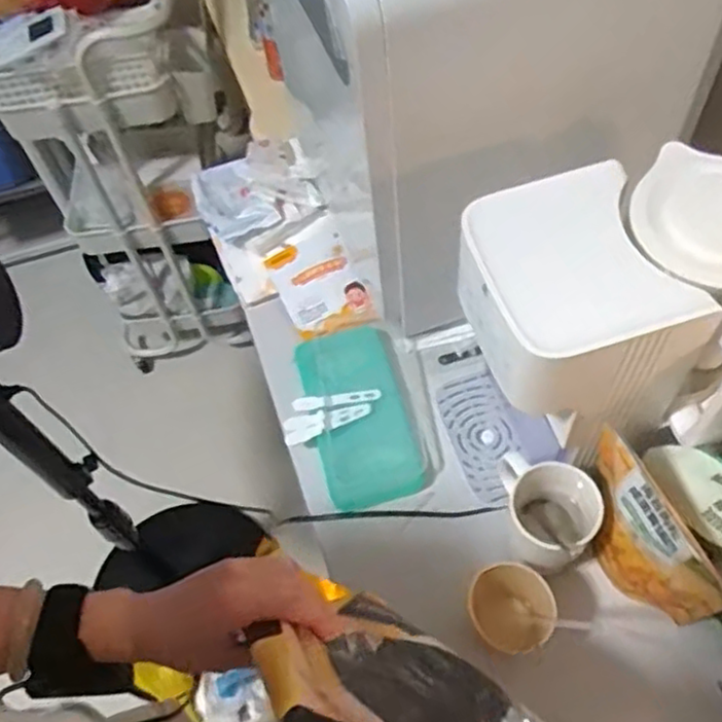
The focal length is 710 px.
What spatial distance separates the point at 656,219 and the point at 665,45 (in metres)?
0.15

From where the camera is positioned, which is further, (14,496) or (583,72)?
(14,496)

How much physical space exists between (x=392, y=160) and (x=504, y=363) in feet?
0.65

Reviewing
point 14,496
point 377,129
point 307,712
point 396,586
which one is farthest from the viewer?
point 14,496

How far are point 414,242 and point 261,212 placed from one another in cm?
27.6

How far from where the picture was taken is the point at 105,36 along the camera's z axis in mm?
1006

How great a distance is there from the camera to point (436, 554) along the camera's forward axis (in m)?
0.72

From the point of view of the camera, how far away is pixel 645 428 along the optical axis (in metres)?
0.64

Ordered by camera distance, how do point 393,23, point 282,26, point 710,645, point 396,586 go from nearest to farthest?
point 393,23 → point 710,645 → point 396,586 → point 282,26

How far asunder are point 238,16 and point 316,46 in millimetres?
222

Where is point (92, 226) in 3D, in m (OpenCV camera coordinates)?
(-0.487, -0.243, 1.310)

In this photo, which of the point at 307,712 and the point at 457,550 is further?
the point at 457,550

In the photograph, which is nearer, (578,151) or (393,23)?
(393,23)

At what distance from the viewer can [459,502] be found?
727 millimetres

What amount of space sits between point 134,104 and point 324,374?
0.58 m

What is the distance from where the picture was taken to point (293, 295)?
2.845 feet

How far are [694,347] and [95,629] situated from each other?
468mm

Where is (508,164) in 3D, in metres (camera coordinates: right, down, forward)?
(0.133, -0.177, 0.644)

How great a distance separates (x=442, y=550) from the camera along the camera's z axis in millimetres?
722

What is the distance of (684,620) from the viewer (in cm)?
63.1

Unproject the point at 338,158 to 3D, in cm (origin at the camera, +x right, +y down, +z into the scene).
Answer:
(-2.8, -26.2, 93.2)

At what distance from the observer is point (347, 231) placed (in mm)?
904

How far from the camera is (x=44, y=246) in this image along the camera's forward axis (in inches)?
68.14
